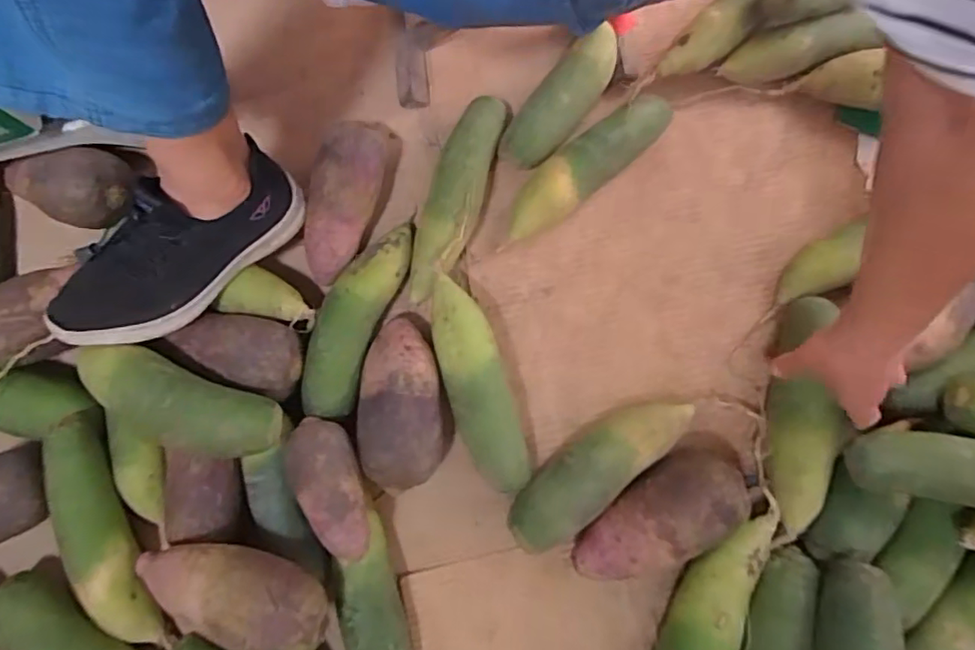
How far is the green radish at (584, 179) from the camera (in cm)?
61.4
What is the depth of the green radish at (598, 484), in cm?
54.3
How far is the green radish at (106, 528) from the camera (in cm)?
52.7
